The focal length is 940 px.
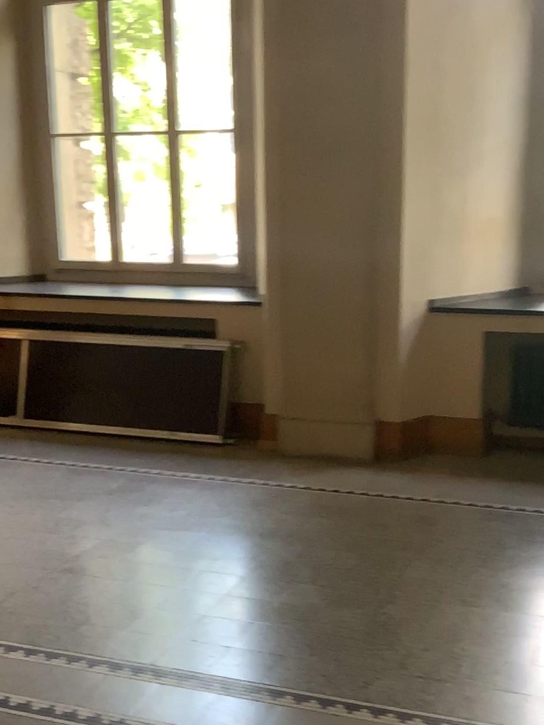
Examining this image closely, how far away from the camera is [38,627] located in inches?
132

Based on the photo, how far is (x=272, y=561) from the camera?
3.97 metres

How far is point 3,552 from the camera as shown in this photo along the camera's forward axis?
409cm

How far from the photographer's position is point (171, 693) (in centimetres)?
287

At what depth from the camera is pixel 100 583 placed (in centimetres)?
375

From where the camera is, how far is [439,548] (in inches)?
161

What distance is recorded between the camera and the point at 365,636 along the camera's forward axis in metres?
3.24

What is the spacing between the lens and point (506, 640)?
3174 mm

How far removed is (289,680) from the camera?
294 centimetres
